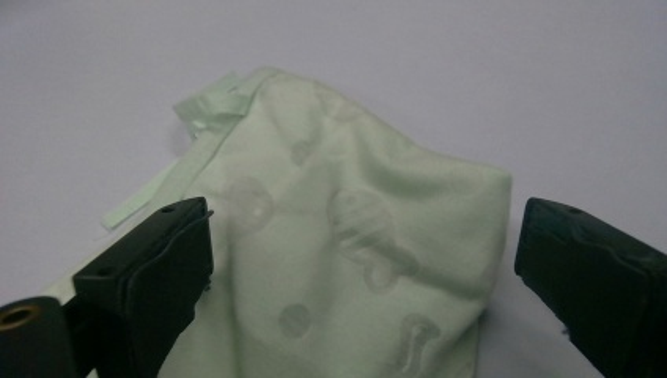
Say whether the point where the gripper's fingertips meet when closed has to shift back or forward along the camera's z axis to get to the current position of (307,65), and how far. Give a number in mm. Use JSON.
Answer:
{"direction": "forward", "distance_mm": 69}

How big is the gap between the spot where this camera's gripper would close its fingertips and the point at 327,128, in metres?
0.031

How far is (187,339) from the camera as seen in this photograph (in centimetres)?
8.3

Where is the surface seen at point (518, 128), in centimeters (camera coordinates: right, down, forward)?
(8.4, -2.8, 15.2)

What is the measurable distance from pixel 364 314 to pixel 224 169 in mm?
63

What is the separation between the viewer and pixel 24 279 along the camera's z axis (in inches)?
4.64

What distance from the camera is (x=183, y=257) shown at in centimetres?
7.4

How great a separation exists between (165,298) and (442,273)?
68 millimetres

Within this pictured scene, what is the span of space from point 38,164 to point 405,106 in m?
0.166

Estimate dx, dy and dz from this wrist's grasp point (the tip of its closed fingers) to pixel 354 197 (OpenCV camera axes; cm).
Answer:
(-0.2, -0.6, -0.9)

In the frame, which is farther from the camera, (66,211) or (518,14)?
(518,14)

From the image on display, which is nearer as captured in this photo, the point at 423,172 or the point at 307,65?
the point at 423,172

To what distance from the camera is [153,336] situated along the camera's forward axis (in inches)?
2.50

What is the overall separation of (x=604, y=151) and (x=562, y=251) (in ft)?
0.324

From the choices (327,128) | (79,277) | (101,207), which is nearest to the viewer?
(79,277)

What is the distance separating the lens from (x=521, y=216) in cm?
12.4

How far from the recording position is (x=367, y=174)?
10.6cm

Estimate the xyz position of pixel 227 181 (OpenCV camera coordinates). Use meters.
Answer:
(-0.034, -0.003, 0.109)

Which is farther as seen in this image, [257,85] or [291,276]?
[257,85]

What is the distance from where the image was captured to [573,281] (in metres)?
0.072

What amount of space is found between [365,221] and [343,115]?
3.8cm

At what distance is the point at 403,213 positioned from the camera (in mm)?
99

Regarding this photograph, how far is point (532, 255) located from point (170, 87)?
175 millimetres

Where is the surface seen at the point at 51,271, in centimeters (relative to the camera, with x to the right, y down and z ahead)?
(-9.9, 2.9, 11.9)

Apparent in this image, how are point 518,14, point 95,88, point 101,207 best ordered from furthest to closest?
1. point 518,14
2. point 95,88
3. point 101,207

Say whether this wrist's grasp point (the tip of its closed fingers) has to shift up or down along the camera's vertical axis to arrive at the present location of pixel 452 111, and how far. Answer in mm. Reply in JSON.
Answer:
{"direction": "up", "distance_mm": 45}

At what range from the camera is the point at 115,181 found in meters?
0.141
